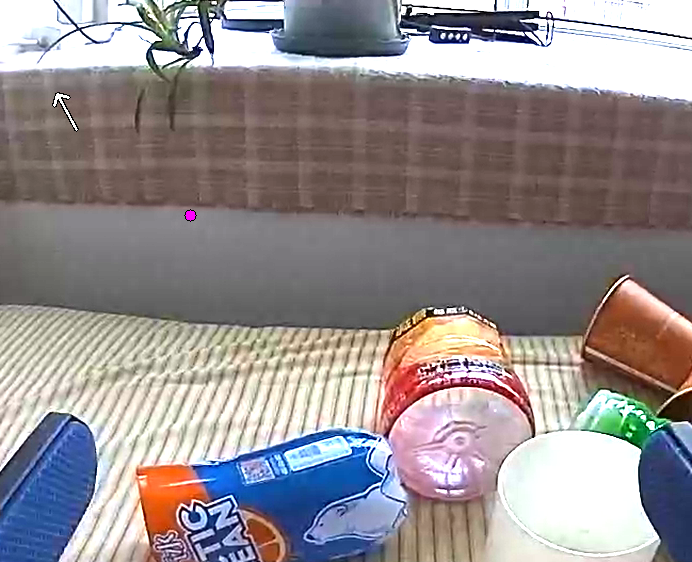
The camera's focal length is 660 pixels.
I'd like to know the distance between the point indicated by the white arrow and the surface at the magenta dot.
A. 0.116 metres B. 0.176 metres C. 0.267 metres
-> B
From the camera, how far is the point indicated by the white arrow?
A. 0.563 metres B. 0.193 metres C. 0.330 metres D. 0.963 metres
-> A
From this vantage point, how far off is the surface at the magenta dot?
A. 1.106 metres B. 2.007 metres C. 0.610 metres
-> C
